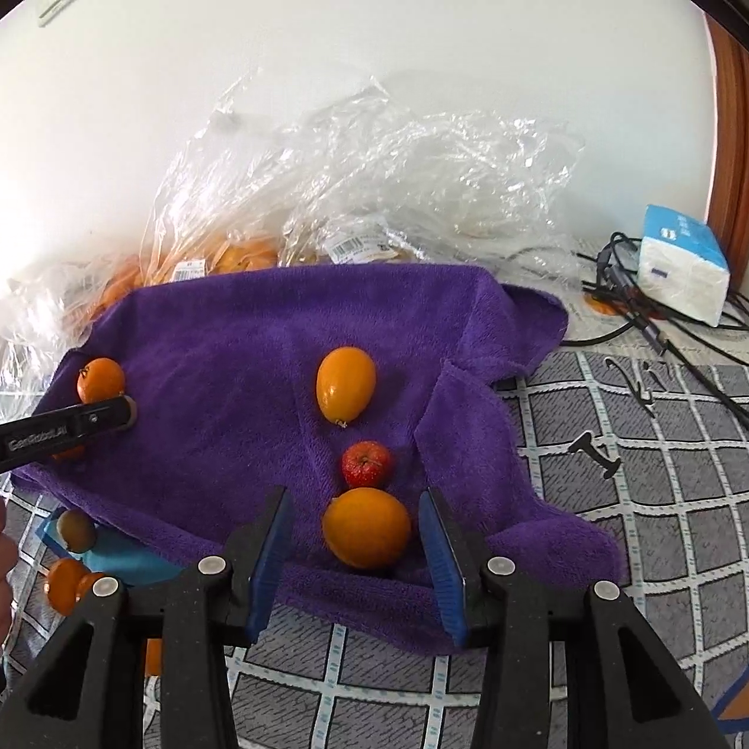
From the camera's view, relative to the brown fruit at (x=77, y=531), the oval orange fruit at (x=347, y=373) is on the right.
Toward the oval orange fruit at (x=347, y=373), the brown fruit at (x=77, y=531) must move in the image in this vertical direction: up.
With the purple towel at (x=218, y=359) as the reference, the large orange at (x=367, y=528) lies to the right in the picture.
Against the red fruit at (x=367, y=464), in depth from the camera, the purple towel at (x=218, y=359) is farther.
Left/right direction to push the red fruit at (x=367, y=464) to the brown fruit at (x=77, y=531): left.
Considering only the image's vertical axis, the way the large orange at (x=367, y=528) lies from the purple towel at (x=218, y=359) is down.
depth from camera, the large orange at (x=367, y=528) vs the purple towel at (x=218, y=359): closer
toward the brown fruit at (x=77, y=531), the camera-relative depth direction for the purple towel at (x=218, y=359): closer
